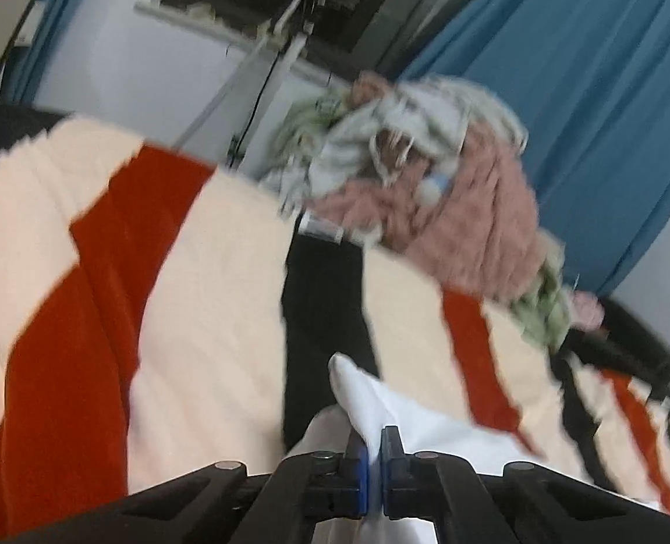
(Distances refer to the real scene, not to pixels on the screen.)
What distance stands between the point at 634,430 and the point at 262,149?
1.337 m

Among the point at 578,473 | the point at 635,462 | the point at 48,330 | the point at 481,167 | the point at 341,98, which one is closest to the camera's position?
the point at 48,330

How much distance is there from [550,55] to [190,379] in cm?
175.0

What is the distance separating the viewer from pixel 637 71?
1.402m

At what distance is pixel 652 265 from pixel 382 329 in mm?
1991

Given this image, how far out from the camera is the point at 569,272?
1.842 meters

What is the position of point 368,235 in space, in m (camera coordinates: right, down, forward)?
(0.086, -0.097, 1.145)

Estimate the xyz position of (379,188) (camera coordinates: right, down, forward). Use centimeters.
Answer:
(11.4, -22.3, 113.4)

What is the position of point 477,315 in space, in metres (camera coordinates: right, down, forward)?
(0.192, 0.056, 0.562)

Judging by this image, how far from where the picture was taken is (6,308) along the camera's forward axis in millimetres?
168

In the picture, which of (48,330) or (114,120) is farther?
(114,120)

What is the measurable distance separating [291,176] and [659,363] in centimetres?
155.4

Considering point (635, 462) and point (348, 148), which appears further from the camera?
point (348, 148)

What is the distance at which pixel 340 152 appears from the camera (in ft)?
3.729

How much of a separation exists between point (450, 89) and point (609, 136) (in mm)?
859

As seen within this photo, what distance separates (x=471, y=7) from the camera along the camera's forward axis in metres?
1.308

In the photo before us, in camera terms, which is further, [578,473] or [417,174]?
[417,174]

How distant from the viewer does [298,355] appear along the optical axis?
306mm

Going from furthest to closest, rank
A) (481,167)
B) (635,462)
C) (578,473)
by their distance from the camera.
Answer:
1. (481,167)
2. (635,462)
3. (578,473)

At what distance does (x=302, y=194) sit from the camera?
1133mm

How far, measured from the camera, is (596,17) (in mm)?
1315

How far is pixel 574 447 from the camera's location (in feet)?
1.419

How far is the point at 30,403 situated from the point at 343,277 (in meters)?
0.339
